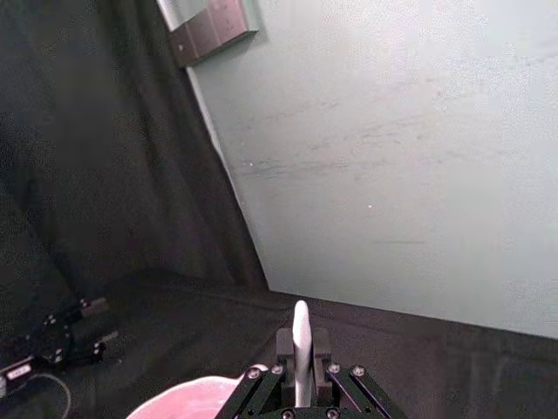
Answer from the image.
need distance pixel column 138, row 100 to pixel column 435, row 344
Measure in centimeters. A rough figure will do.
The distance is about 87 cm.
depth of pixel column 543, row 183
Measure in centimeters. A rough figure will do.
It's roughly 57 cm from the lens.
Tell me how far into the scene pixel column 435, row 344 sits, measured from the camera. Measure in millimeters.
Its depth is about 403 mm.
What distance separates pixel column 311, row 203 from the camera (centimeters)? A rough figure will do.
Depth: 89 cm.
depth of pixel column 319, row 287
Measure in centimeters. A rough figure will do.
About 100 cm from the camera.
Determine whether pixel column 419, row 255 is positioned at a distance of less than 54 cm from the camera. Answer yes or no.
no
